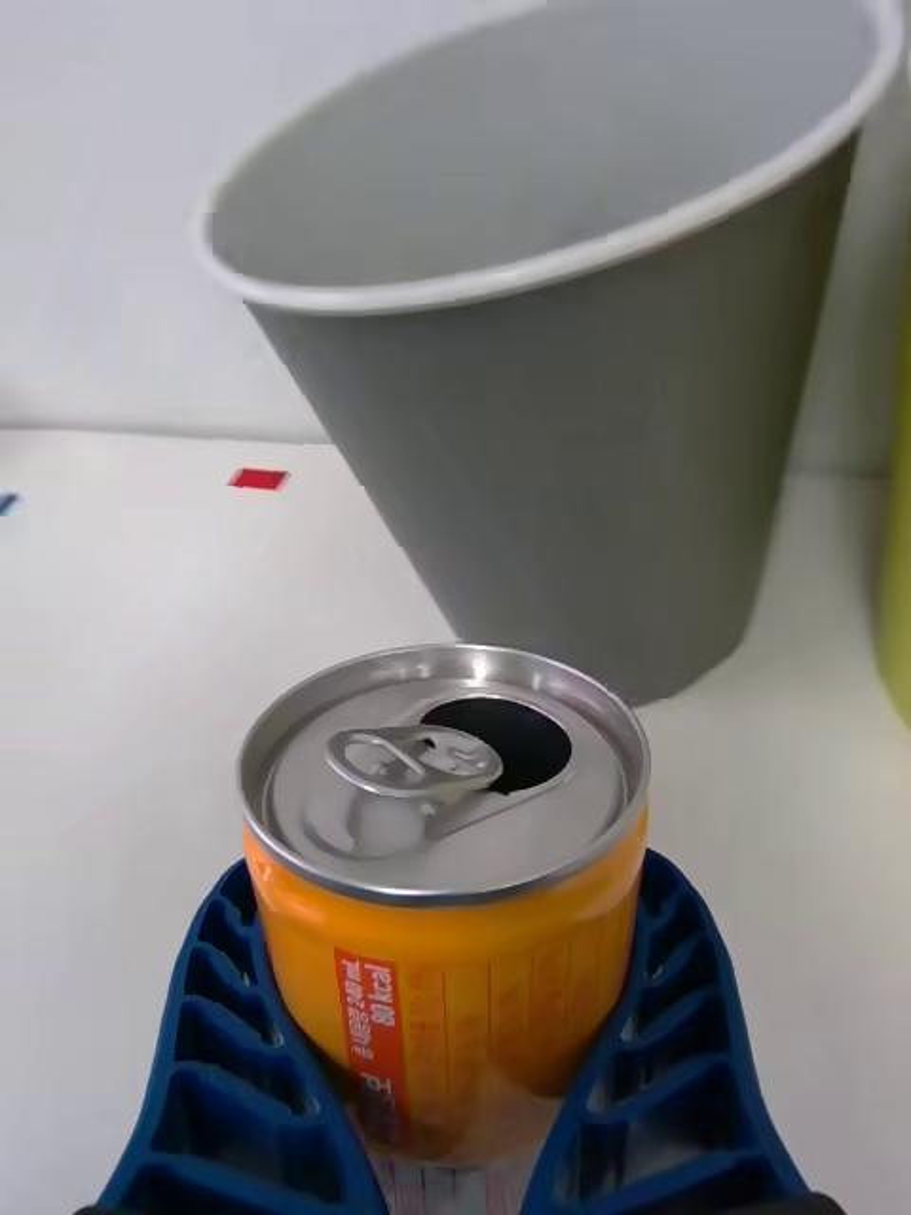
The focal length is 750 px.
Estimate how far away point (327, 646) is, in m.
0.412
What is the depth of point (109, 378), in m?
0.566
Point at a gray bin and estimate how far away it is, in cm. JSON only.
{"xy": [570, 361], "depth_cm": 17.9}
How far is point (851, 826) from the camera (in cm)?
28.5
